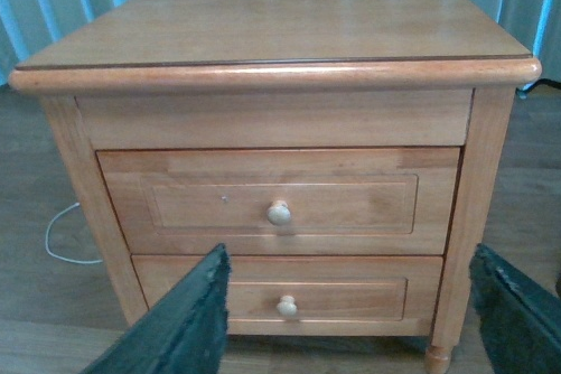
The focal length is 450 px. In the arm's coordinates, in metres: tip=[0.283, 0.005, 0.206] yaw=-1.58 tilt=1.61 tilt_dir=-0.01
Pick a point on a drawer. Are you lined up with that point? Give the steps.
Drawer: pixel (205, 205)
Going straight down, the gripper lands: below the picture
Error right in the picture ≈ -0.132 m
Error up in the picture ≈ 0.325 m
Picture right, in the arm's axes = (cos(yaw), sin(yaw)) = (cos(-1.58), sin(-1.58)) = (-0.009, -1.000)
Picture up, in the arm's axes = (-sin(yaw), cos(yaw)) = (1.000, -0.009)
Move = error right × picture right + error up × picture up = -0.132 × (-0.009, -1.000) + 0.325 × (1.000, -0.009) = (0.326, 0.129) m
Target = tip + move = (0.283, 0.005) + (0.326, 0.129) = (0.609, 0.134) m
Length of the move = √(0.326² + 0.129²) = 0.351 m
Lined up (within 0.02 m)? 0.351 ≥ 0.02, so no
